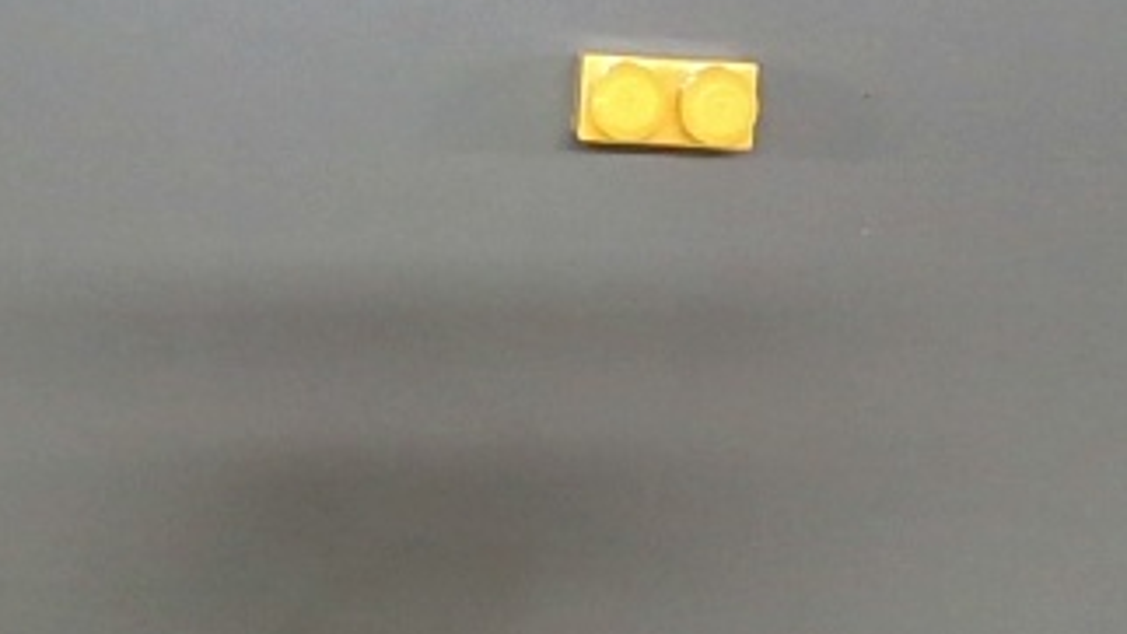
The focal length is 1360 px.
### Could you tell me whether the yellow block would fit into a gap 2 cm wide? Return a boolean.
False

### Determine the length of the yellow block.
6.2 cm

